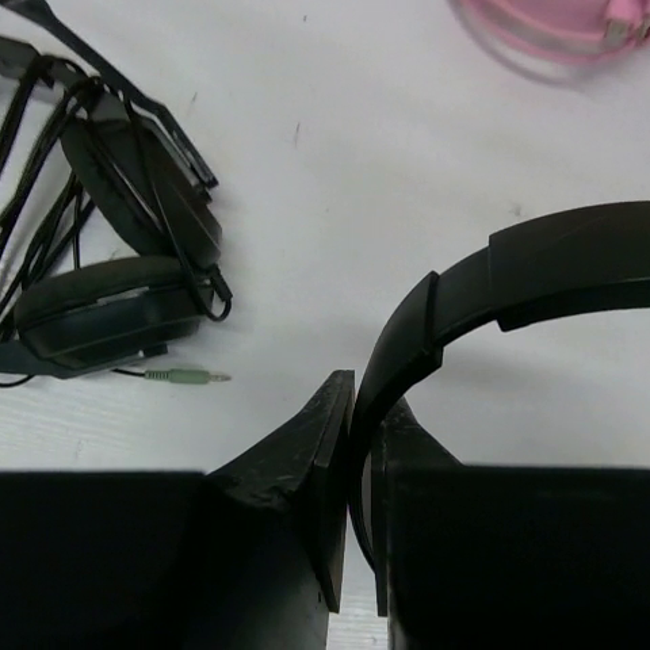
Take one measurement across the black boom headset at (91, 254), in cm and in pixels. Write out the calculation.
True size: about 14.7 cm
Edges: (91, 49), (91, 370)
Size in the image = 370 - 49 = 321 px
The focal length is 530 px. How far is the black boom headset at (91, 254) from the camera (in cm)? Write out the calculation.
Depth = focal length * true size / size in the image = 530 * 14.7 / 321 = 24.3 cm
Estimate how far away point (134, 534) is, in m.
0.04
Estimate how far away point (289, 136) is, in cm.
33.9
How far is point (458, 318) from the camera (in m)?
0.09
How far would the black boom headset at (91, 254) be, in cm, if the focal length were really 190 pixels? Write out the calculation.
Depth = focal length * true size / size in the image = 190 * 14.7 / 321 = 8.7 cm
